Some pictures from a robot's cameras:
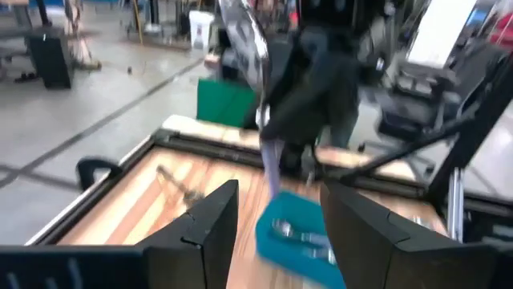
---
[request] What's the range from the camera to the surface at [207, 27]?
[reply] 4.87 m.
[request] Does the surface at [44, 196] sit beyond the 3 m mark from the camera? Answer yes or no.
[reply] No.
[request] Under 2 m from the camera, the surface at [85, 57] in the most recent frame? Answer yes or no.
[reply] No.
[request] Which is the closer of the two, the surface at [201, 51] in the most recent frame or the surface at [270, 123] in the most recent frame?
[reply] The surface at [270, 123] in the most recent frame.
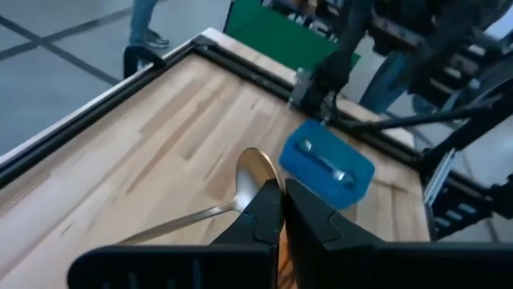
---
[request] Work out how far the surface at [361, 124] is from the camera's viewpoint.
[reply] 0.71 m.
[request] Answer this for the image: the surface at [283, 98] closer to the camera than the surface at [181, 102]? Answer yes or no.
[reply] No.
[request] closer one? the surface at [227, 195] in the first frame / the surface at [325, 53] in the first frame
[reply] The surface at [227, 195] in the first frame.
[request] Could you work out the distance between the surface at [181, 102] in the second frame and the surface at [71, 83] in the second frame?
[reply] 1.49 m.
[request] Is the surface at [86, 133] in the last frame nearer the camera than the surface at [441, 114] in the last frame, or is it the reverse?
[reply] The surface at [86, 133] in the last frame.
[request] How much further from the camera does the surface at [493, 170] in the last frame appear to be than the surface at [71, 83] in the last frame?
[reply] 1.10 m.
